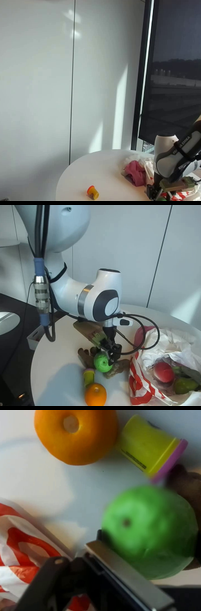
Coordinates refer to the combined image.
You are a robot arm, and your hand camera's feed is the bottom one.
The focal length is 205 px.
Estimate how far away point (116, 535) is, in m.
0.135
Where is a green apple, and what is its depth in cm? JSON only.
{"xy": [149, 526], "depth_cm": 12.6}
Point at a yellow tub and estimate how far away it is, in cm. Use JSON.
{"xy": [143, 446], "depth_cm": 18.4}
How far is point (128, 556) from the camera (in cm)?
13.1
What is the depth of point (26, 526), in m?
0.232
